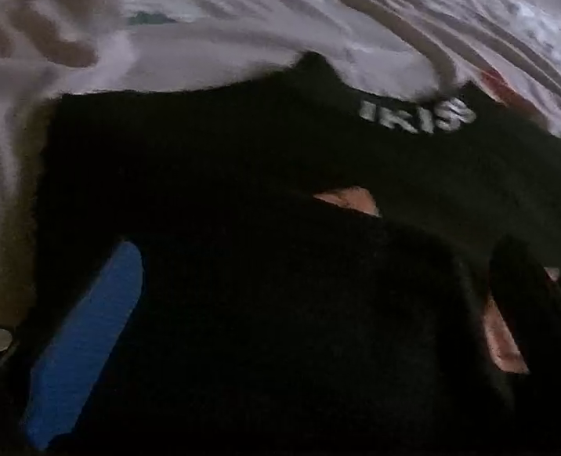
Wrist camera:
The vector from the surface at (x=428, y=34) to the surface at (x=526, y=134) has a length of 125 mm.
The distance from the camera to the surface at (x=417, y=63) is 357 mm.
When the surface at (x=226, y=2) and the surface at (x=99, y=99) are compared by distance to the camera, the closer is the surface at (x=99, y=99).
The surface at (x=428, y=34) has a depth from the camera of 372 mm.
The surface at (x=418, y=62) lies at roughly 357 mm from the camera.
